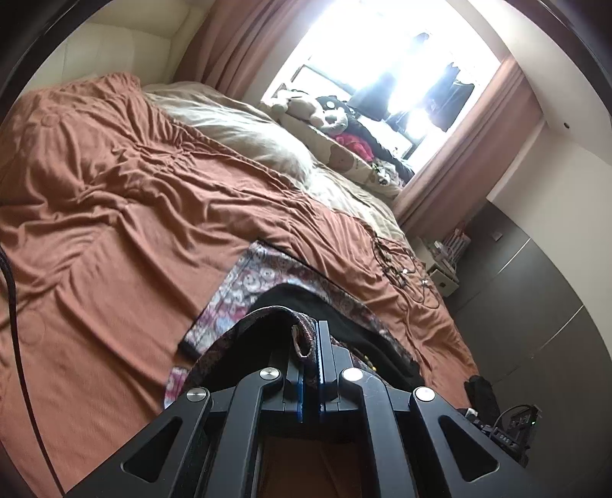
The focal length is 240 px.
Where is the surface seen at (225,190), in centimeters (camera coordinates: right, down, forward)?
(-21.3, -19.5, 56.6)

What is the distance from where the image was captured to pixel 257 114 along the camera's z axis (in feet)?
3.318

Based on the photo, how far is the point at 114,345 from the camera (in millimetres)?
200

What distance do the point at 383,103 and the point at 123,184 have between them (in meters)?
1.856

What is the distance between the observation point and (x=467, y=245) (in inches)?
63.47

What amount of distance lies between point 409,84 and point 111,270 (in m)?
2.211

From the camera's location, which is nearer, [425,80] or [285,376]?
[285,376]

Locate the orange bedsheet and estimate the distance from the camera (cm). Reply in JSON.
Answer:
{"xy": [114, 214], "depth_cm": 32.1}

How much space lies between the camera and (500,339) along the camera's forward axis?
1165mm

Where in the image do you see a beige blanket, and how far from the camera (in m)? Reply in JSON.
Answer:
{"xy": [244, 130], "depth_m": 0.784}

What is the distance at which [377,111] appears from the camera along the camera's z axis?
1.520 metres

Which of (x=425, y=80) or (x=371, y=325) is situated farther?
(x=425, y=80)

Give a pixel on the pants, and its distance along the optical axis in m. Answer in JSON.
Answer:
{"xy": [263, 283], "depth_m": 0.444}

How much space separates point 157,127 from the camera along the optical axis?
525 millimetres

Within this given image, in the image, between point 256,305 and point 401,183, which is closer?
point 256,305

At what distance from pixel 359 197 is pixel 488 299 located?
1.233 m

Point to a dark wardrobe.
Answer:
(535,276)

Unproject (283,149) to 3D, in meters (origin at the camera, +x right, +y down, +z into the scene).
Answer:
(-0.097, -0.461, 0.862)

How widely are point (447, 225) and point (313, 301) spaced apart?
166.0 centimetres

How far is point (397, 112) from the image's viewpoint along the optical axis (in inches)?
63.17

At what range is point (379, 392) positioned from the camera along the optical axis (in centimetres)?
6.5
